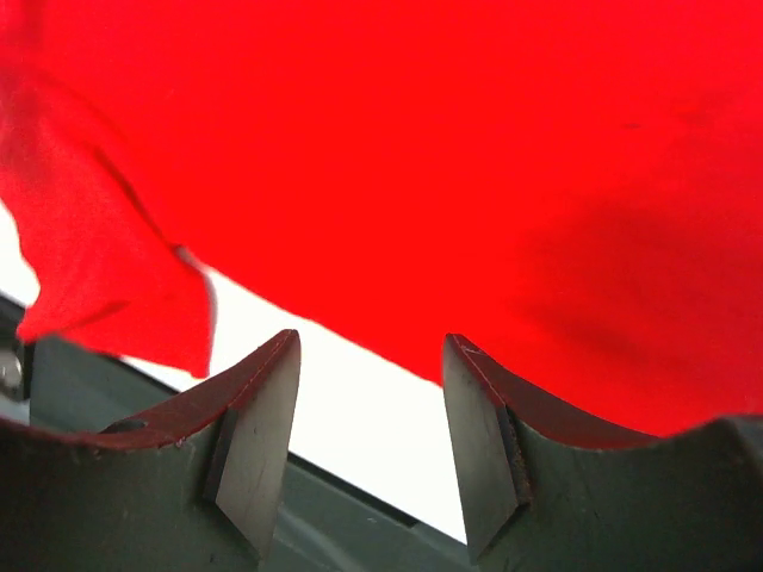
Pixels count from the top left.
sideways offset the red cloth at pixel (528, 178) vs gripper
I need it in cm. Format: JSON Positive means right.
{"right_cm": 7.0}

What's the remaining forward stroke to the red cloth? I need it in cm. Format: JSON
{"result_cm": 9.1}

